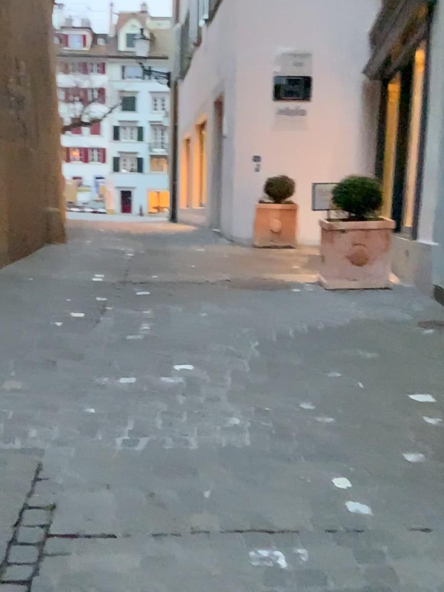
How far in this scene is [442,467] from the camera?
298 cm

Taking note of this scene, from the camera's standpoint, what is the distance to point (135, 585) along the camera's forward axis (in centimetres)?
213

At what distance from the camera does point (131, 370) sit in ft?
13.6

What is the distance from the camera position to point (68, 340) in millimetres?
4750

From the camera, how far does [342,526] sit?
249 centimetres

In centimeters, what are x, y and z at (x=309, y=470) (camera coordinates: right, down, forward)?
(33, 65, 292)

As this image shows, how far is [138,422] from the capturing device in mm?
3390

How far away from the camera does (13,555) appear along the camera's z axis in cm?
227

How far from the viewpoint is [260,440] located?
3203 millimetres

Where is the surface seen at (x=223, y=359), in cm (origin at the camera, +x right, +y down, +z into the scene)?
(1, 36, 439)

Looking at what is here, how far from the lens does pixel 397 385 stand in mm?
3971

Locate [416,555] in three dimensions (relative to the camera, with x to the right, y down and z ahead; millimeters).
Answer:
(577, 769, 2308)
